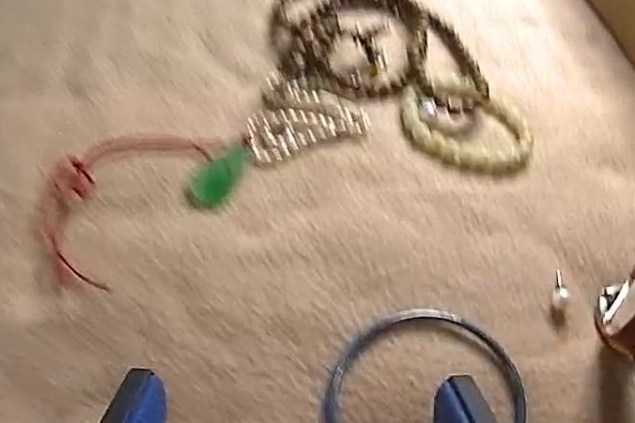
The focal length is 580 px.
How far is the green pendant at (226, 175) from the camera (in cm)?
24.5
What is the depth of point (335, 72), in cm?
26.3
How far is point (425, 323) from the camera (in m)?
0.21
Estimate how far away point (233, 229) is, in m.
0.22
